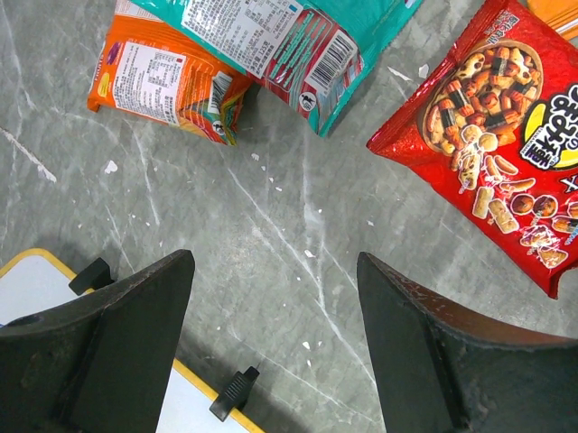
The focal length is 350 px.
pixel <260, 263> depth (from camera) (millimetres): 267
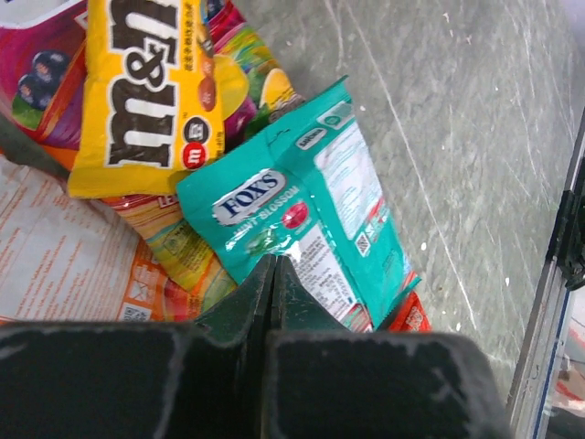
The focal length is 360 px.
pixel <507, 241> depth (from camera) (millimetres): 403
